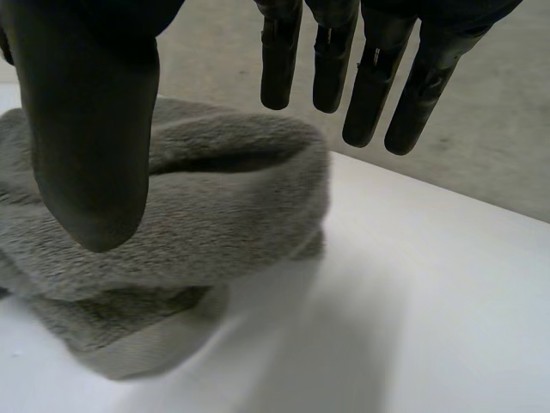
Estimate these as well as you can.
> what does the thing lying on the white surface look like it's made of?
It looks like soft, fuzzy terry cloth.
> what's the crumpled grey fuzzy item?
a grey towel
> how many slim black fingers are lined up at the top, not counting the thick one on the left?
There are four slim black fingers.
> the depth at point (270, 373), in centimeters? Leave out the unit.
25.6
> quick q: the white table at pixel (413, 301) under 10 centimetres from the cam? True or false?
False.
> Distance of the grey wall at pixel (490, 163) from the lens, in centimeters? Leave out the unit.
54.6
